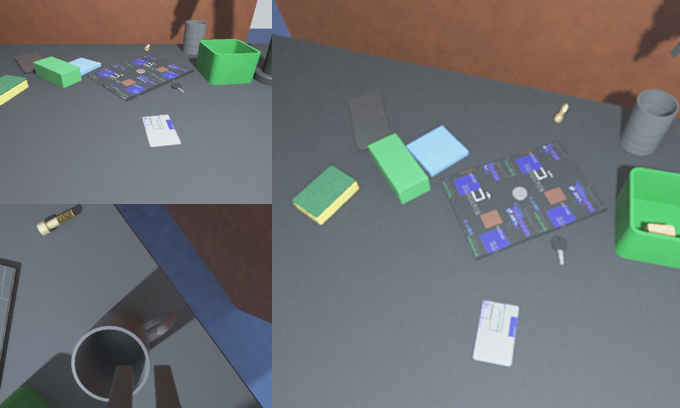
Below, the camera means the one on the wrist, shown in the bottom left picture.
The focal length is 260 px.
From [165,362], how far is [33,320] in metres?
0.178

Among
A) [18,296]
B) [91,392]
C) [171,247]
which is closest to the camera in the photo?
[91,392]

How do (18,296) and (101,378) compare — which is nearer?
(101,378)

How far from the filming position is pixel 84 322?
1.088 feet

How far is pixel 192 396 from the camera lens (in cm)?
33.8

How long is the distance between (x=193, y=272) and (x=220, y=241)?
41.7 cm

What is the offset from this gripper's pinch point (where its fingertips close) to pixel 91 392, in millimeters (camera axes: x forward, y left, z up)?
(84, 45, -40)

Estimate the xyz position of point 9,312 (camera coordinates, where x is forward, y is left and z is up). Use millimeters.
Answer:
(333, 162, -9)

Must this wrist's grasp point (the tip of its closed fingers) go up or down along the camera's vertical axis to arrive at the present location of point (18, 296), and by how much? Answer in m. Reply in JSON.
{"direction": "up", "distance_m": 0.051}

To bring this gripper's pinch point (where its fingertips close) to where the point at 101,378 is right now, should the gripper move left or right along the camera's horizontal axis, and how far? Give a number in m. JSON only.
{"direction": "left", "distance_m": 0.041}

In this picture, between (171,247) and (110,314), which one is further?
(171,247)

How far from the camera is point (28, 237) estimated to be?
12.61 inches

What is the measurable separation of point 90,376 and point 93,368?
0.019 meters

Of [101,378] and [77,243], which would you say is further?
[77,243]

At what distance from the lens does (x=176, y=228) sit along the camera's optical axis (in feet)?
3.962

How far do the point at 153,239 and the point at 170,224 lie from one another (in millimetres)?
100

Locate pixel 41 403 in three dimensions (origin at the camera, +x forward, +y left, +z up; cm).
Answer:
(33.9, 12.3, -12.6)

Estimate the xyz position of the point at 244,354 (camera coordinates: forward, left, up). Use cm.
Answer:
(127.2, -53.3, -23.8)

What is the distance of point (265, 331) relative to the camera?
1.253 metres

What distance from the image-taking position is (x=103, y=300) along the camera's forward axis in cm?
32.7

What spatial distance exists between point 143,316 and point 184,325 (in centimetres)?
5.4

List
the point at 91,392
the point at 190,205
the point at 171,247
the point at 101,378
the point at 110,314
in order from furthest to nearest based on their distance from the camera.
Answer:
the point at 171,247
the point at 190,205
the point at 110,314
the point at 101,378
the point at 91,392

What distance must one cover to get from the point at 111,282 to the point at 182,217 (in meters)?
0.810

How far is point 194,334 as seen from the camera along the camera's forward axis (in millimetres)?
328

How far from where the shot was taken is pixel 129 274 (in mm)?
321

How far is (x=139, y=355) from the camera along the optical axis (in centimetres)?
32.4

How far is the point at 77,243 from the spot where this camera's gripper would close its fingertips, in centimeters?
21.6
